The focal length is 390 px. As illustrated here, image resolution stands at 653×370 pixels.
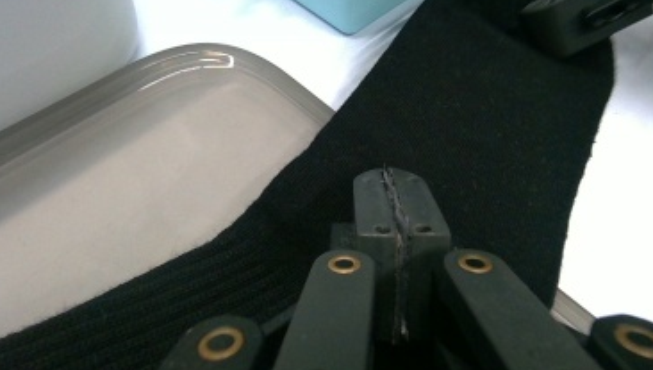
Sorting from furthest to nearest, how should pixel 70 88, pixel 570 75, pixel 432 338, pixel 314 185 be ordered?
pixel 570 75 → pixel 70 88 → pixel 314 185 → pixel 432 338

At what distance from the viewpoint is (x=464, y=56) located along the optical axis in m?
0.14

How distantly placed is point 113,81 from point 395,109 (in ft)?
0.32

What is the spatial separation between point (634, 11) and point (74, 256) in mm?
197

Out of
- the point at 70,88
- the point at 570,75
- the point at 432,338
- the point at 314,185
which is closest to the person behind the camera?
the point at 432,338

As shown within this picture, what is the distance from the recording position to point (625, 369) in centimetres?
4.5

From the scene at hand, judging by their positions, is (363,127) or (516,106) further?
(516,106)

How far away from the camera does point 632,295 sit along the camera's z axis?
0.12 m

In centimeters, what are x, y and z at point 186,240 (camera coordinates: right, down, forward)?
(-4.1, 1.6, 11.5)

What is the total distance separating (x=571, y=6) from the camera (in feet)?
0.44

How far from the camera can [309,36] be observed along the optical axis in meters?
0.16

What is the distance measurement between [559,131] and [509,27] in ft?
0.16

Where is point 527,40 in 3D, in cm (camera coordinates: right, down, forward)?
(8.2, -5.9, 15.2)

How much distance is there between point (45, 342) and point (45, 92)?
74 millimetres

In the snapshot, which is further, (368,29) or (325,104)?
(368,29)

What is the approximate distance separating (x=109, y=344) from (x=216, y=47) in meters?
0.11

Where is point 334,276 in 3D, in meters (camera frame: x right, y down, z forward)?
(0.001, 0.015, 0.063)

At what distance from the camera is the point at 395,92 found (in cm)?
12.6

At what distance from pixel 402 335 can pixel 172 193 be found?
0.08m

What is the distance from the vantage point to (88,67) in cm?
12.6

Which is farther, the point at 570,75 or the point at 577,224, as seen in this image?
the point at 570,75

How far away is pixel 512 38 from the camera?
152 millimetres

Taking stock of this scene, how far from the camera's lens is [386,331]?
76 mm
